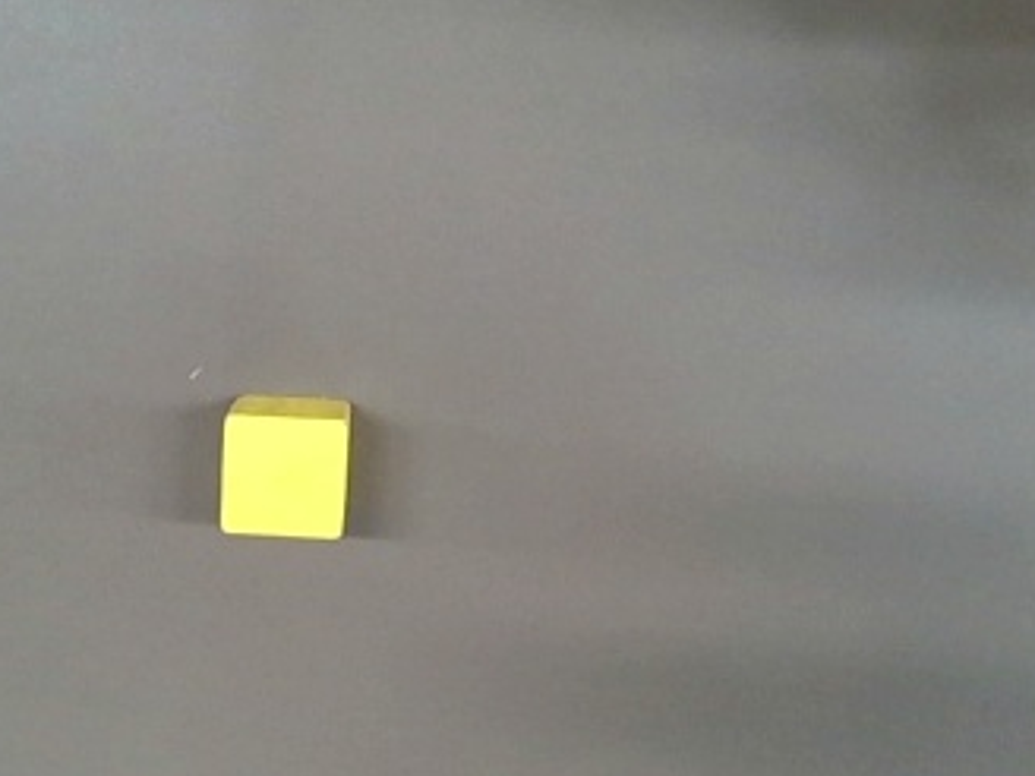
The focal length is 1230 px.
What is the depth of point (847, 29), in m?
0.494
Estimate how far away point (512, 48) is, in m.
0.500
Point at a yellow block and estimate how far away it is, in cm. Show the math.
Position in the image: (285, 471)
Endpoints: (222, 464), (345, 469)
Apparent size = √((345 - 222)² + (469 - 464)²) = 123 px
True size ≈ 4.9 cm
Distance = focal length · true size / apparent size = 1230 · 4.9 / 123 = 49.0 cm
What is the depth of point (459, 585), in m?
0.547
